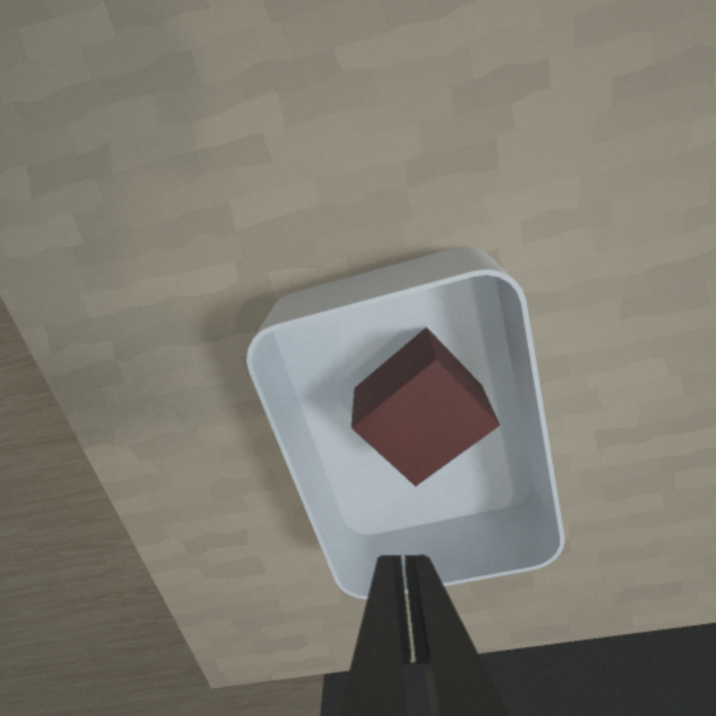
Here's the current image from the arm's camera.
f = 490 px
Input: hey which is further back, the tray @ 359,490 or the block @ 422,408
Output: The tray.
Input: What depth would a depth sensor at the camera report for the spot at pixel 711,116? In centimetres, please. Roughly is fine.
Output: ~22 cm.
Input: What's the camera depth reading for the spot at pixel 293,152? In centimetres, please. Roughly is fine.
Output: ~23 cm.
Input: How much distance separates the camera from the spot at pixel 241,192? In centimetres, please. Roughly is fine.
Output: ~23 cm.
Input: Is the spot at pixel 697,503 more in the foreground than the spot at pixel 143,569?
Output: Yes.
Input: i need the depth for the spot at pixel 70,451
In centimetres, please. Roughly is fine.
Output: ~129 cm.
Input: depth from camera for the spot at pixel 651,8
In centimetres, please. Roughly is fine.
Output: ~20 cm.
